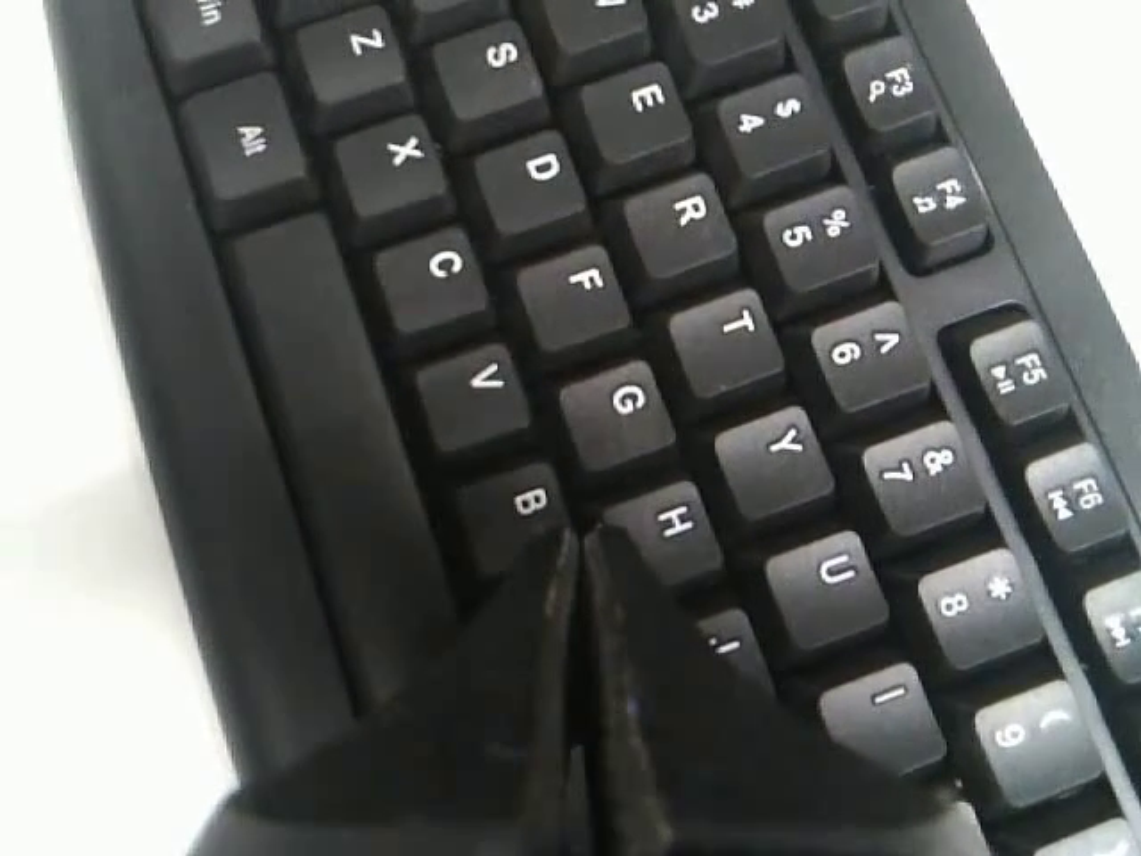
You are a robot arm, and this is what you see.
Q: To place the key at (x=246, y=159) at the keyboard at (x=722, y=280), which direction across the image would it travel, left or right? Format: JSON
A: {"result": "right"}
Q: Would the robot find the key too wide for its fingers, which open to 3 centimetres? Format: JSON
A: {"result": false}
